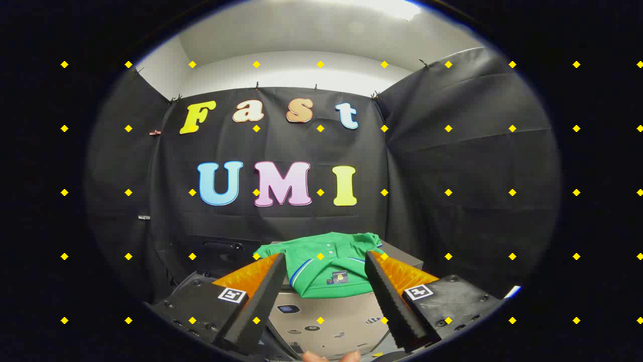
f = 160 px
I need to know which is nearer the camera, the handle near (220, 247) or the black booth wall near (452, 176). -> handle
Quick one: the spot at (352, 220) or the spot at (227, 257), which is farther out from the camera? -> spot at (352, 220)
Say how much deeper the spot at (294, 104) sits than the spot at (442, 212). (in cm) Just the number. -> 40.2
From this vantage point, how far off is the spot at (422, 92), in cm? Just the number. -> 78.8
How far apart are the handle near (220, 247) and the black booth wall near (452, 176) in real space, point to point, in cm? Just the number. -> 113.2
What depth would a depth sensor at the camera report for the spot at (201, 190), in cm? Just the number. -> 85.6
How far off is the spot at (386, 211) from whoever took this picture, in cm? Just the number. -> 112.0
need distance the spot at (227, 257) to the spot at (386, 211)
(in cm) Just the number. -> 103.0
